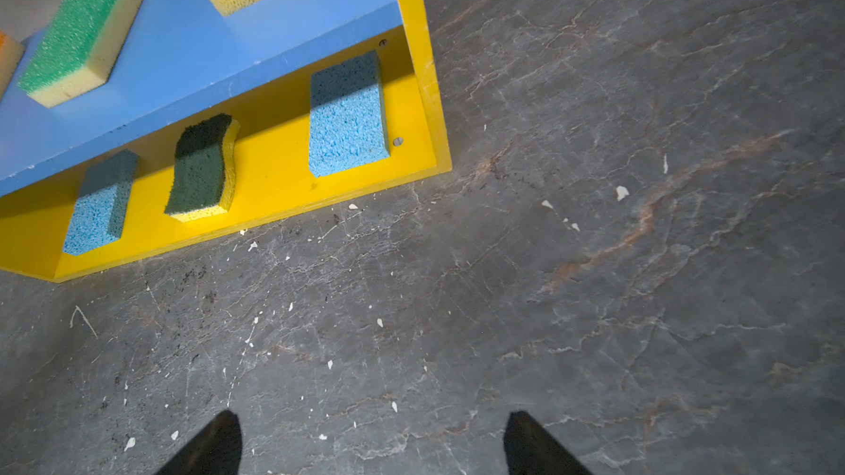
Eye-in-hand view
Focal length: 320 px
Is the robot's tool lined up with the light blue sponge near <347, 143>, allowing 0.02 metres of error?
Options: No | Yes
No
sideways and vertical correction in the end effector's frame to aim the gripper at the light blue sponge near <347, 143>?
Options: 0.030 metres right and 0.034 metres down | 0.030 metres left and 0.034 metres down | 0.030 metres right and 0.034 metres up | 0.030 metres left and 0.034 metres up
0.030 metres left and 0.034 metres up
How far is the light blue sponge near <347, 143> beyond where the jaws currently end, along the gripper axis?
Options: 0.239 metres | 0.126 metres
0.239 metres
